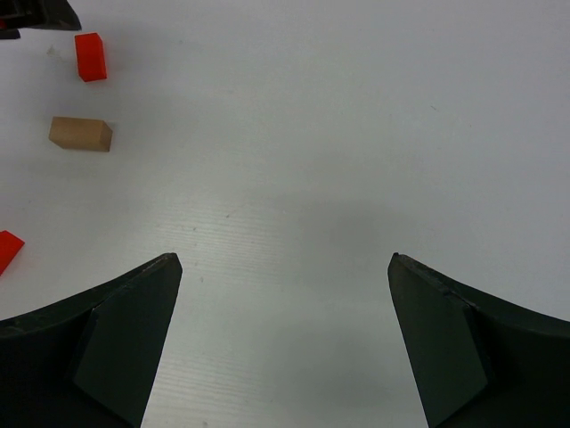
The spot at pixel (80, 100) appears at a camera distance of 15 inches.
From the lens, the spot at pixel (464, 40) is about 17 inches away.
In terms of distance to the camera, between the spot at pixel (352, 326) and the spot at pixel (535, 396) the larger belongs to the spot at pixel (352, 326).
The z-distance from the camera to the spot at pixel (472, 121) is 16 inches.
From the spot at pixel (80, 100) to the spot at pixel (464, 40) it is 18 inches.
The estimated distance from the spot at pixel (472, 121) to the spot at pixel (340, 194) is 7 inches.
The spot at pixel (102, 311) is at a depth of 4 inches.
